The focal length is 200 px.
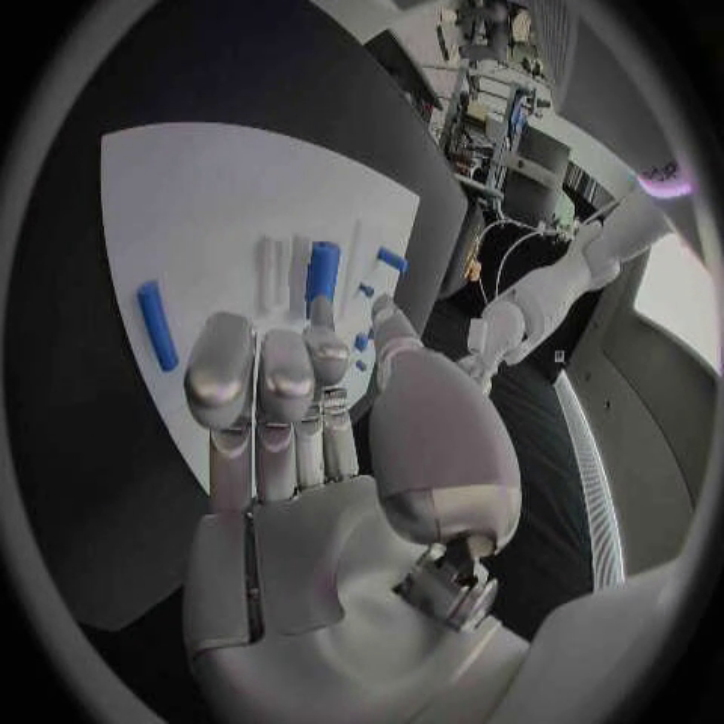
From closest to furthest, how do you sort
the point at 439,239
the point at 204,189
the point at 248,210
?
the point at 204,189, the point at 248,210, the point at 439,239

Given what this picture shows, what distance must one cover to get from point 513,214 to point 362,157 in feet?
4.300

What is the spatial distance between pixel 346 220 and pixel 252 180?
0.109 m

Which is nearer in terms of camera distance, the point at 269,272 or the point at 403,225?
the point at 269,272

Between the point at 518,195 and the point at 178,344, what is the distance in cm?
151.1

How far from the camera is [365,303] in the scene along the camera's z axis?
30.8 cm

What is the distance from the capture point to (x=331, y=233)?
0.621ft

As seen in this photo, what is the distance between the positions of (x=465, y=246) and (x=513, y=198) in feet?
1.410

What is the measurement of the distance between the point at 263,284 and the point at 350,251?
0.363ft

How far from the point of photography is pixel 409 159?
22.7 centimetres

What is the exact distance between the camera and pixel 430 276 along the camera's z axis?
1.787ft

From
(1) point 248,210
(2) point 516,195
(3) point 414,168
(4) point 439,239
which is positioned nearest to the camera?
(1) point 248,210

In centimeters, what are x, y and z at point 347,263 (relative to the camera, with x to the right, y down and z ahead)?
(-1.1, -9.3, 23.1)

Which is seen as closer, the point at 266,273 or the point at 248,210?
the point at 248,210

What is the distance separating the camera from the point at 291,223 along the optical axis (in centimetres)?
15.1

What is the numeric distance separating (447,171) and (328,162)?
12.98 inches

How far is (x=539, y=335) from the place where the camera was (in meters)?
0.288

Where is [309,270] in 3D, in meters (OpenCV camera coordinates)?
(-0.041, -0.064, 0.171)

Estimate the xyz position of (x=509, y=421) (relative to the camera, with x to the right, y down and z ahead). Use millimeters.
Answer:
(1354, 430, 1481)

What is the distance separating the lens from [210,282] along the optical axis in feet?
0.392

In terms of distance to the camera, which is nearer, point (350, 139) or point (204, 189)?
point (204, 189)

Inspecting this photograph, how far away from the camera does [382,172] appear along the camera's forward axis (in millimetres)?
205

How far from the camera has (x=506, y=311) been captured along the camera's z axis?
0.986 ft
